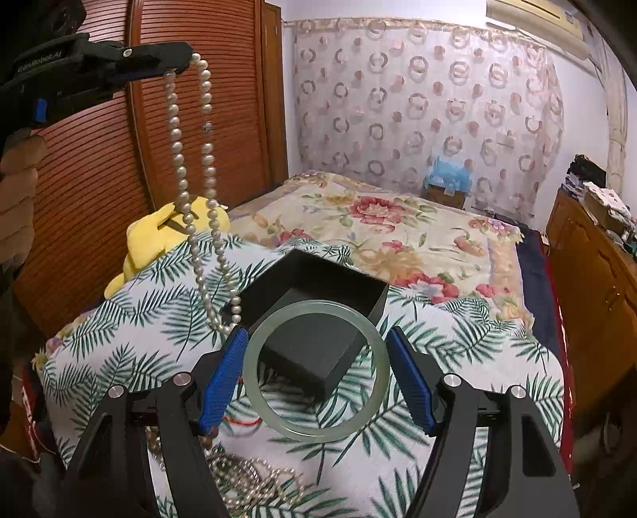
Between the point at (392, 162) and the point at (362, 210), the object deeper in the scene is the point at (392, 162).
From the viewpoint of this photo, the point at (372, 435) is 18.0cm away.
Relative to the camera, the point at (476, 99) sits at a depth of 119.2cm.
Seen from the camera, of the point at (518, 182) and the point at (484, 205) the further one is the point at (484, 205).
Measured from the camera, the point at (281, 377) is 23.2cm away.
